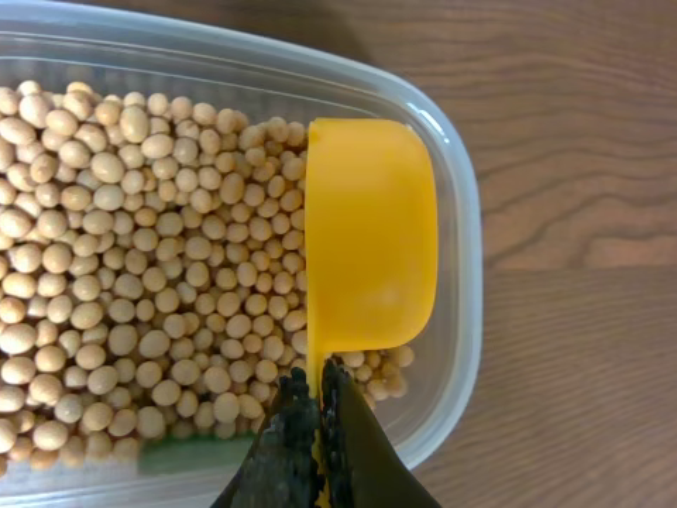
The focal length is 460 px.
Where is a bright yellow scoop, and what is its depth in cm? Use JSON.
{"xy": [370, 175], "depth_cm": 10.1}
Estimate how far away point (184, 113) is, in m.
0.13
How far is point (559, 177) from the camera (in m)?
0.26
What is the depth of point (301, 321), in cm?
14.1
